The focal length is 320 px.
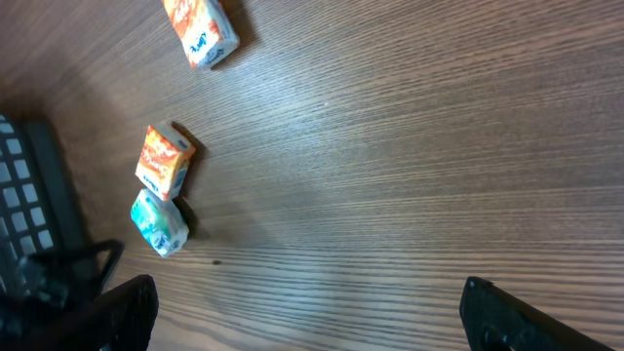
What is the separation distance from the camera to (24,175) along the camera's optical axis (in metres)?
0.45

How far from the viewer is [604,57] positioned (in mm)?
178

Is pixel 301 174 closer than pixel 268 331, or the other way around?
pixel 301 174

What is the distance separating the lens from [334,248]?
29.2 centimetres

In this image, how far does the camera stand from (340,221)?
28.2 centimetres

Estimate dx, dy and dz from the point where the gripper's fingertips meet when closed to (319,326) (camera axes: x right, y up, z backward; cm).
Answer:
(1.1, -11.9, -22.7)

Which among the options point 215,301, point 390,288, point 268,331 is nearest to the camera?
point 390,288

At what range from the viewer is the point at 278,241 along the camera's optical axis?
1.056ft

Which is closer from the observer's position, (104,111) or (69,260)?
(69,260)

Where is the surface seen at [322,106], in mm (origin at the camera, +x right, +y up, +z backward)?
(11, 57, -265)

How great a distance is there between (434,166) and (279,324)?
0.24m

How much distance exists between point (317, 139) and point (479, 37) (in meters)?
0.14

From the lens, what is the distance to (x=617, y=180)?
0.19 meters

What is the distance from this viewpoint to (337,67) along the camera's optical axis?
9.90 inches

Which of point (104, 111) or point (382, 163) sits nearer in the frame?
point (382, 163)

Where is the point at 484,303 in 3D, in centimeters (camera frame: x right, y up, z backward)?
(4.6, -3.4, -8.2)

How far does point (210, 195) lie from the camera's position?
353 mm

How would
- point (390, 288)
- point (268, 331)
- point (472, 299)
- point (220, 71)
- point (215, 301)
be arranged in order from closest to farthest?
1. point (472, 299)
2. point (390, 288)
3. point (220, 71)
4. point (268, 331)
5. point (215, 301)

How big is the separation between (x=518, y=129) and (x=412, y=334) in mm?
189

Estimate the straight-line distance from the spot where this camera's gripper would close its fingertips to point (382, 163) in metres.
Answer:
0.17

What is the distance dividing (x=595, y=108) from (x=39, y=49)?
630mm

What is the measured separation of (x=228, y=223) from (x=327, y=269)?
12.2 centimetres

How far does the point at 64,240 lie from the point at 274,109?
433 millimetres

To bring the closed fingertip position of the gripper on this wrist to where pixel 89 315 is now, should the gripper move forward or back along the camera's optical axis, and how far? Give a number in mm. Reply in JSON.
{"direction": "back", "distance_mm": 27}

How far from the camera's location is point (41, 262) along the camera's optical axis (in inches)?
9.49

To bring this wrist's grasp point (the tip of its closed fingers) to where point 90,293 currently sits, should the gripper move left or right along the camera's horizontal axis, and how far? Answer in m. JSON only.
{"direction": "left", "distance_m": 0.169}

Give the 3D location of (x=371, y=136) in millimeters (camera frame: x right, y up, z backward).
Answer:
(50, 31, -251)
